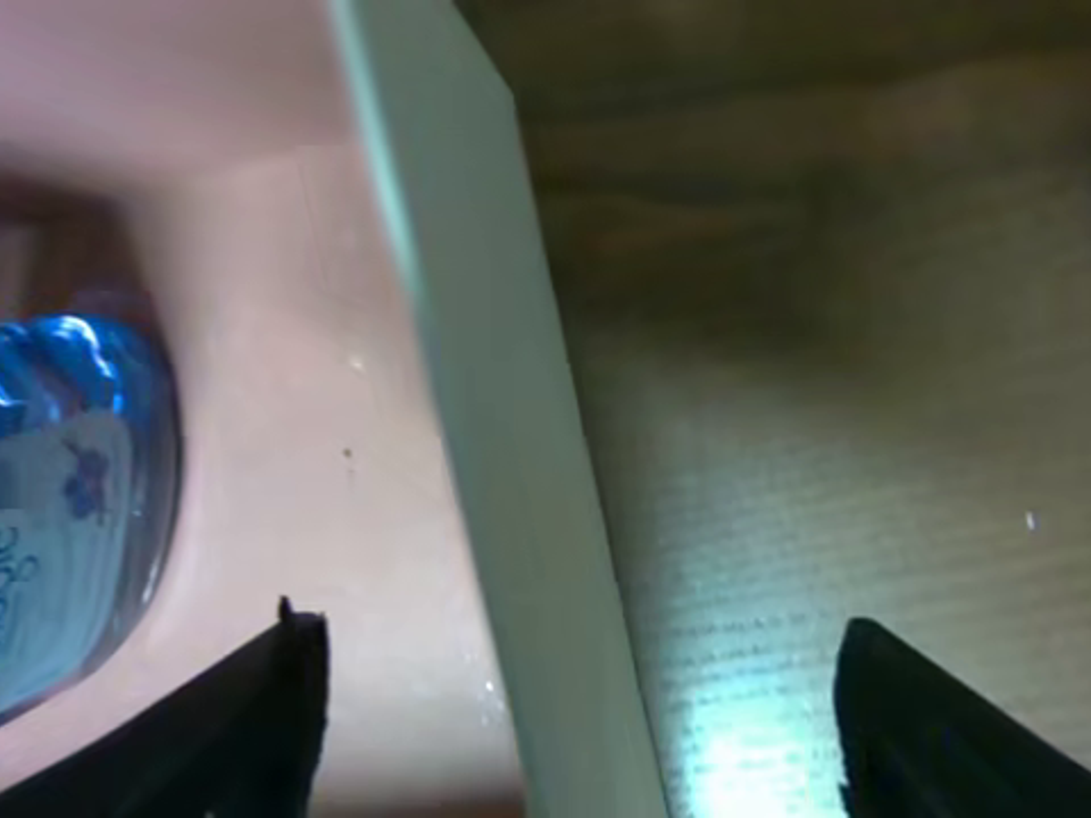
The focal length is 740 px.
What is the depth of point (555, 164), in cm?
15.0
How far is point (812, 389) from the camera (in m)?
0.149
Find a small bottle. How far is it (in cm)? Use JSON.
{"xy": [19, 412], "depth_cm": 12.2}
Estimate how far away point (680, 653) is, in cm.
15.8
